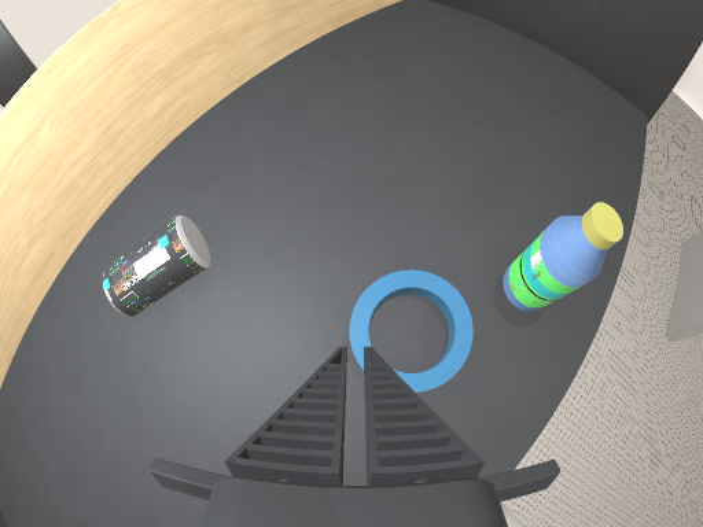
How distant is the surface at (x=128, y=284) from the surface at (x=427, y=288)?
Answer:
Approx. 30.0 cm
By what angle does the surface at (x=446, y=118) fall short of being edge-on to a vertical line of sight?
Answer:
Approx. 90 deg
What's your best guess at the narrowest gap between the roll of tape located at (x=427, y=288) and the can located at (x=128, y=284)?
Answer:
Approx. 16.1 cm
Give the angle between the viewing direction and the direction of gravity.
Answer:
Approx. 22 deg
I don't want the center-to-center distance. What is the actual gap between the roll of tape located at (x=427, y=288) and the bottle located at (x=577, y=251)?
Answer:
Approx. 5.2 cm
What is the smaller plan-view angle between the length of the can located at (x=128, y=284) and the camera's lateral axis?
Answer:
Approx. 30 deg
